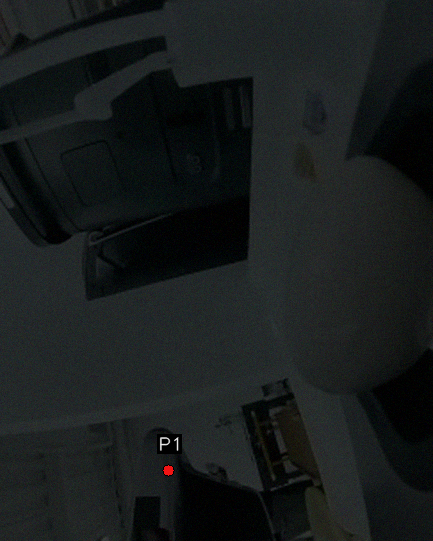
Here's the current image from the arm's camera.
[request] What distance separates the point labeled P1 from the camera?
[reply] About 16.4 centimetres
